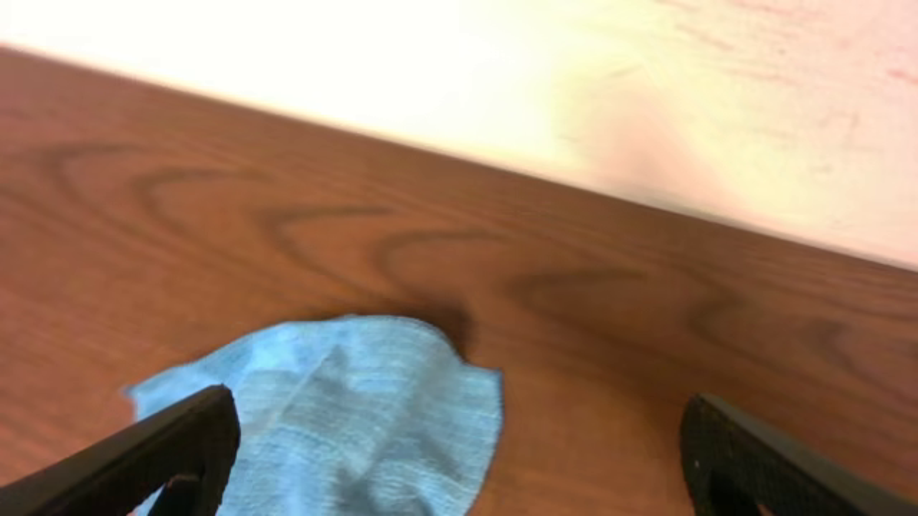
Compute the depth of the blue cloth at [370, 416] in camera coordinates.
Around 285 mm

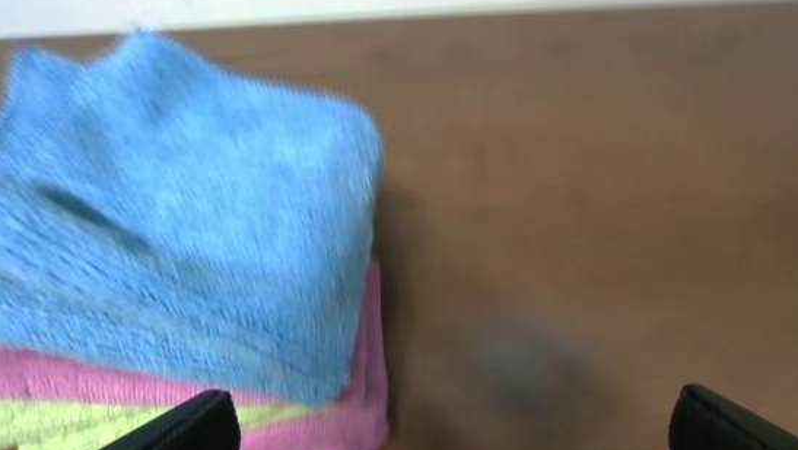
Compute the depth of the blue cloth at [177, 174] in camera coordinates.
Around 195 mm

